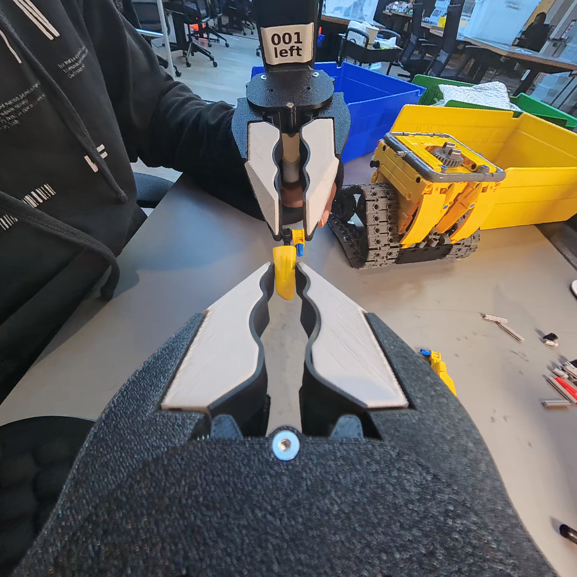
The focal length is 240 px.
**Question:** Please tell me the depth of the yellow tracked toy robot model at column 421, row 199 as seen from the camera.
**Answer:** 0.216 m or so.

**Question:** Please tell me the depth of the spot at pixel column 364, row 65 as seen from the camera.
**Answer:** 2.119 m or so.

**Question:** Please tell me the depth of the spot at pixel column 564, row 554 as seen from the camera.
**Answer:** 0.149 m or so.

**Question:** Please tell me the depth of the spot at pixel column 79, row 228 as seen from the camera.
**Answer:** 0.204 m or so.

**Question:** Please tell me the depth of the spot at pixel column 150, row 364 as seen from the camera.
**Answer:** 0.074 m or so.

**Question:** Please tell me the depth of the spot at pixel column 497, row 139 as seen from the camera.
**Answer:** 0.480 m or so.

